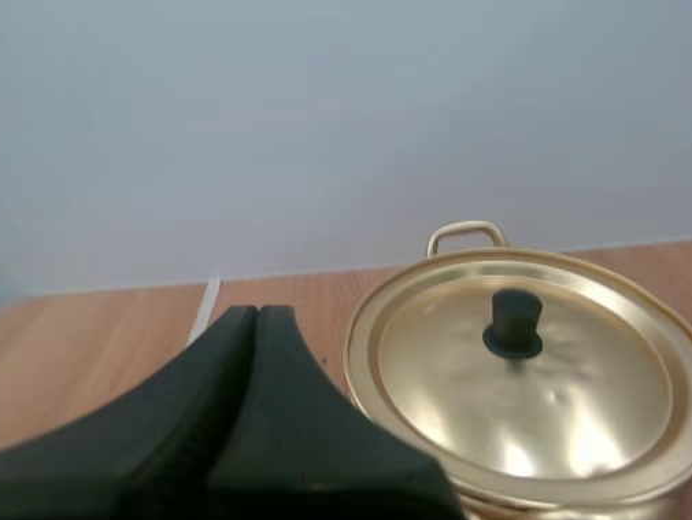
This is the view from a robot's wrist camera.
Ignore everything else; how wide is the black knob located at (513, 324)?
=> 2 centimetres, roughly.
